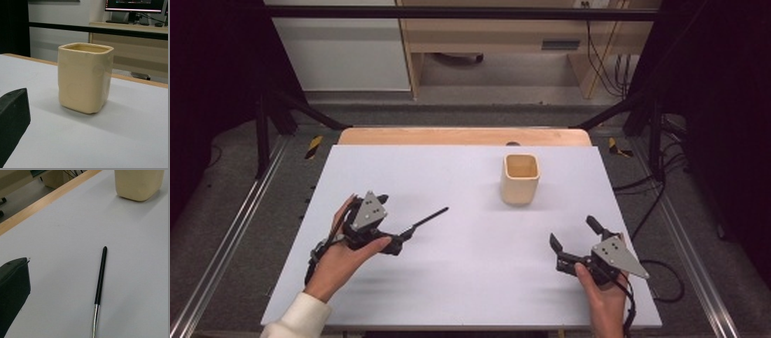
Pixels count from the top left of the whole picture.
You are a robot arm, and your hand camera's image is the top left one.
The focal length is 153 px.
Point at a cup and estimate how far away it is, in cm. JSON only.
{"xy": [85, 76], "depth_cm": 23.2}
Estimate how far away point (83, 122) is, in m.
0.245
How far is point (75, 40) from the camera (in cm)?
156.2
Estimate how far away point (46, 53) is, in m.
1.784
